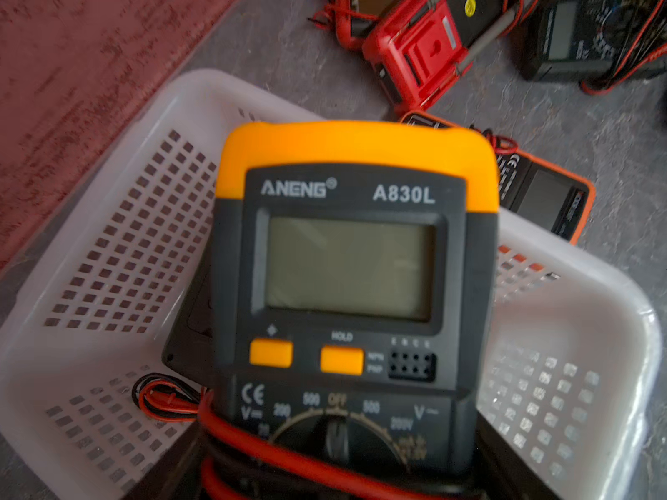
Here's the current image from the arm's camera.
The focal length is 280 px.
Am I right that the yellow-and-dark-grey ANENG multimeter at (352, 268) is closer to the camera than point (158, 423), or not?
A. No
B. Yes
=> B. Yes
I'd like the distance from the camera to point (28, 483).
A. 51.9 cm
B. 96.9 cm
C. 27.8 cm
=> C. 27.8 cm
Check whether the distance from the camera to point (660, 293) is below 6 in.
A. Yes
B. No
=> B. No
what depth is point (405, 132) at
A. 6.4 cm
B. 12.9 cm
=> A. 6.4 cm
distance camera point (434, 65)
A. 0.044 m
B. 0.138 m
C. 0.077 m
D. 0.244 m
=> D. 0.244 m
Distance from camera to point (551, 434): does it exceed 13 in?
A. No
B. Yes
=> A. No
